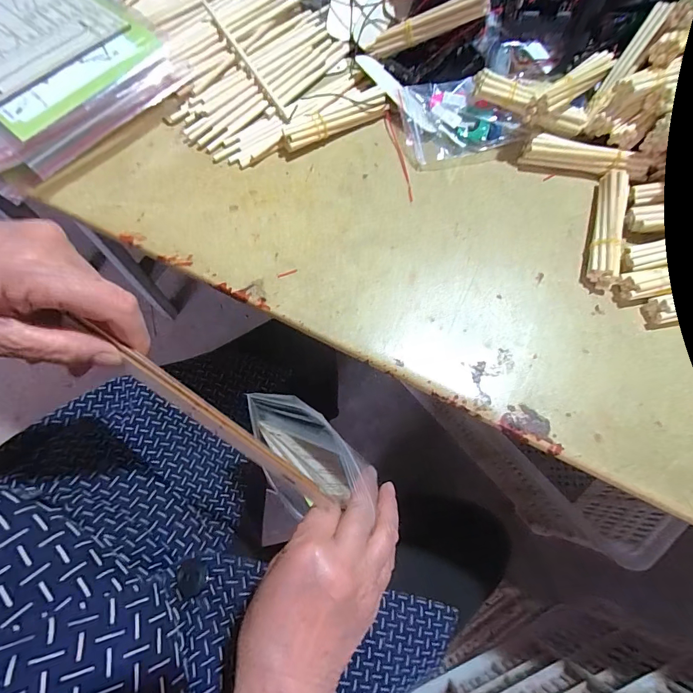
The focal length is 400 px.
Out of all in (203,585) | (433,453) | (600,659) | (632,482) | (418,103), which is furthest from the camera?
(433,453)

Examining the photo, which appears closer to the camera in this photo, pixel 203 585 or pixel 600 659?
pixel 203 585

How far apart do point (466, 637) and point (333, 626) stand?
0.585 meters

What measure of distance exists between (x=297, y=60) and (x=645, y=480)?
0.451 m

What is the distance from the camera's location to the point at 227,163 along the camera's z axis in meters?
0.349

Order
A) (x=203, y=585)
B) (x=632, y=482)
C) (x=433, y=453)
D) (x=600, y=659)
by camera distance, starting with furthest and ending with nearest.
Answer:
1. (x=433, y=453)
2. (x=600, y=659)
3. (x=203, y=585)
4. (x=632, y=482)

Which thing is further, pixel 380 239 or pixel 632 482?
pixel 380 239

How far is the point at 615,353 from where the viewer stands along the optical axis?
0.289 meters

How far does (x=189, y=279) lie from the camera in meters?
1.018

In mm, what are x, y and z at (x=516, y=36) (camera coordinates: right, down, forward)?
(144, -263, 341)

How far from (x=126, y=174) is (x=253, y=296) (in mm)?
168

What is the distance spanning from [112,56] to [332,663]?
469 mm

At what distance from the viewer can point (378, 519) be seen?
0.922 ft

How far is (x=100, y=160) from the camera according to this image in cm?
34.5

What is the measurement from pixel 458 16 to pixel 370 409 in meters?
0.766

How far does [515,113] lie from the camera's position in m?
0.341

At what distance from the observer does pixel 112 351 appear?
231 millimetres

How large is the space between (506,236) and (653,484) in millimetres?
202

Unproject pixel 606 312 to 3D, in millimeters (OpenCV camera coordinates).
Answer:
(195, -25, 301)

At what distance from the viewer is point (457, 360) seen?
0.940 feet

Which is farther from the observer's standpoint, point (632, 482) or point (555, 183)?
point (555, 183)

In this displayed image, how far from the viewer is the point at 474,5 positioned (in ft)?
1.136

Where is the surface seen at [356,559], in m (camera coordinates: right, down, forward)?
(0.006, 0.131, 0.248)
